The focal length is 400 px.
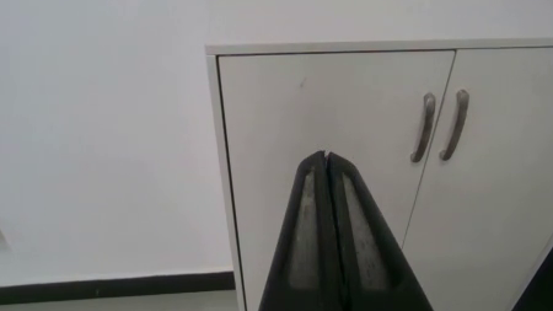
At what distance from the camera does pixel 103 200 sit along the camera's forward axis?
2.953ft

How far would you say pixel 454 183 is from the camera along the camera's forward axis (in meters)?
0.558

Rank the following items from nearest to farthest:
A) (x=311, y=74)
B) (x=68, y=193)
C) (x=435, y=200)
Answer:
(x=311, y=74) < (x=435, y=200) < (x=68, y=193)

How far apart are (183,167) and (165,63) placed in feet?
0.746

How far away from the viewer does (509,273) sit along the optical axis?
0.699m

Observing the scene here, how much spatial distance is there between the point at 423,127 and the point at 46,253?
3.033 feet

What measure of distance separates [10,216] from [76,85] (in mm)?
386

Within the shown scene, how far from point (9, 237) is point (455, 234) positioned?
961 millimetres

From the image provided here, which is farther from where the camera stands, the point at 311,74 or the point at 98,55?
the point at 98,55

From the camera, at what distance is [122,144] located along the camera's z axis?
0.822 metres

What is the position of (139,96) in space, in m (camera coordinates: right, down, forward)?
(-0.253, -0.108, 0.766)

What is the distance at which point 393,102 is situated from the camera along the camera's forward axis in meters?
0.471

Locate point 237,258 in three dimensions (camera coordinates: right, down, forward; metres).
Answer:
(-0.057, 0.152, 0.589)

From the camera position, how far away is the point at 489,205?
0.592 m

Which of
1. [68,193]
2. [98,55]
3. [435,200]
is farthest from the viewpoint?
[68,193]

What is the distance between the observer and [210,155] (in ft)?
2.775

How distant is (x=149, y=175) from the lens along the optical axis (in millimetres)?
867

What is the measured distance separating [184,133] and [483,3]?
55.7cm

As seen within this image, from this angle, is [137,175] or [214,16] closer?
[214,16]

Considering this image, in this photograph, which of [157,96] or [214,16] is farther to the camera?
[157,96]

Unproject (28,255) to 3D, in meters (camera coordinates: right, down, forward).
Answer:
(-0.597, 0.241, 0.981)

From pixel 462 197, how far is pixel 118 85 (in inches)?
24.17

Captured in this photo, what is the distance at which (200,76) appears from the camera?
2.460 feet
